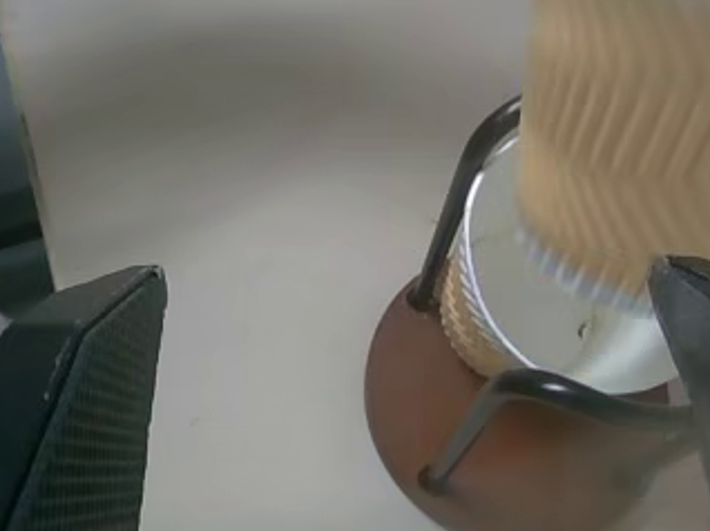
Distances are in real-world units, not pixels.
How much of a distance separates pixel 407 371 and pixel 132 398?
0.222 m

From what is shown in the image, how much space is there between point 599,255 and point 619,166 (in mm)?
25

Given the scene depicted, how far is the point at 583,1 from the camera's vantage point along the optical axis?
139 mm

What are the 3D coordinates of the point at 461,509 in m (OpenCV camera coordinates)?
(0.034, 0.078, 0.288)

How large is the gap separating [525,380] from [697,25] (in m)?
0.092

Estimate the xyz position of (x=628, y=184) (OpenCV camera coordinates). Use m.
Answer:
(0.051, -0.015, 0.164)

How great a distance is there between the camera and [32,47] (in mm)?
354

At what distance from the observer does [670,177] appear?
0.159 metres

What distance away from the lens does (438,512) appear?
0.287m

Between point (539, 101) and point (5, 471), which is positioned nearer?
point (5, 471)

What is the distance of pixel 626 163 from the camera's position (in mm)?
160

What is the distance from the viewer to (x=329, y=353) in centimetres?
30.8

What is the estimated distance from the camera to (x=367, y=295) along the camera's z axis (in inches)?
12.51

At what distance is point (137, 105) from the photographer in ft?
1.136

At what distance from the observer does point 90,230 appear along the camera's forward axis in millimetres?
326

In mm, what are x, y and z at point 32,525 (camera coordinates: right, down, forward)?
(-22, 18, 61)

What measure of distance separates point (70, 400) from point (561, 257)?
137 millimetres

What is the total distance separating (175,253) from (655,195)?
20.0cm

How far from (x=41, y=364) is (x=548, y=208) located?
0.131 meters
